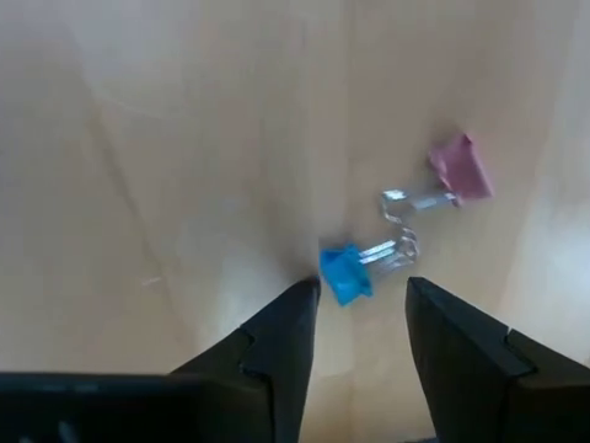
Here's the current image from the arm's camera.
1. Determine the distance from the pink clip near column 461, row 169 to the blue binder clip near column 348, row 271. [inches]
1.4
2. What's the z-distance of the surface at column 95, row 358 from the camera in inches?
4.5
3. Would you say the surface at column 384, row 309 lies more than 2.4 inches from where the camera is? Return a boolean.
true
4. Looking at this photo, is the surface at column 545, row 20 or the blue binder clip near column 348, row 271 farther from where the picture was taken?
blue binder clip near column 348, row 271
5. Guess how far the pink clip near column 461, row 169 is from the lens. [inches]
3.2
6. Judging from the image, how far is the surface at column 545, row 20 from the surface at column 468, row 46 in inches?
0.6
